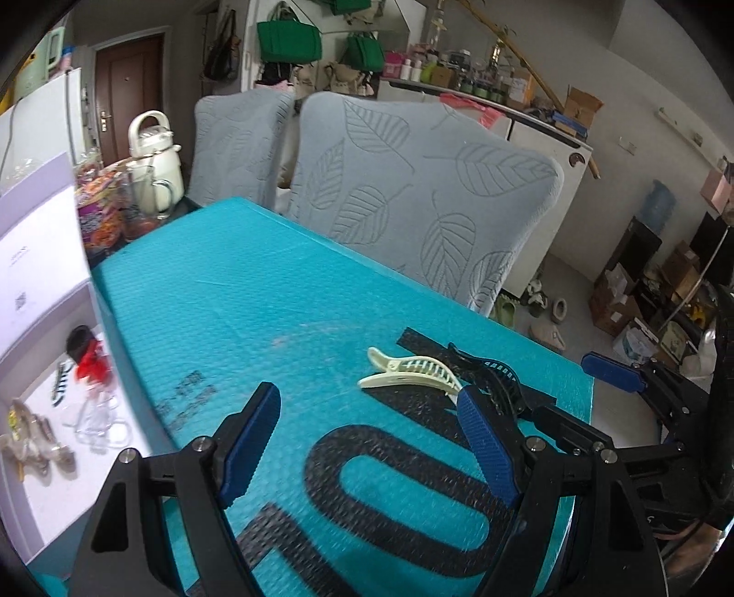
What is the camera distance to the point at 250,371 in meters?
0.219

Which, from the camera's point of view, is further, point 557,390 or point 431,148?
point 431,148

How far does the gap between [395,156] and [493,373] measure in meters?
0.352

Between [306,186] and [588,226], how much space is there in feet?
7.521

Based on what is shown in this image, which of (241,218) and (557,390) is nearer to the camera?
(557,390)

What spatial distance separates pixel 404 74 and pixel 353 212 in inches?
52.49

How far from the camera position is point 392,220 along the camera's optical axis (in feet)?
1.393

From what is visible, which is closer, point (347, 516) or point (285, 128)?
point (347, 516)

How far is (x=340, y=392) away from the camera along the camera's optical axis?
0.722 feet

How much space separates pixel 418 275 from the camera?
0.428 meters

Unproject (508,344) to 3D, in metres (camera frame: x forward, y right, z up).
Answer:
(0.265, 0.149, -0.035)

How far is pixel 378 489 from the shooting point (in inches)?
6.63

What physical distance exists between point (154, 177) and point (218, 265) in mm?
224

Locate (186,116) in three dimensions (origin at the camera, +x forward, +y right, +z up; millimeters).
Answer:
(2083, -1980, 2148)

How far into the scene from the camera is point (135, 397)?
0.152m

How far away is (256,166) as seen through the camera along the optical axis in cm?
57.4

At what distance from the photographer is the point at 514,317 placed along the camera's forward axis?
1413mm

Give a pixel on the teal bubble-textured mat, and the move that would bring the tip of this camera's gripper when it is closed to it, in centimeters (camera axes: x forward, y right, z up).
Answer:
(257, 294), offset (14.9, -11.2, 5.1)
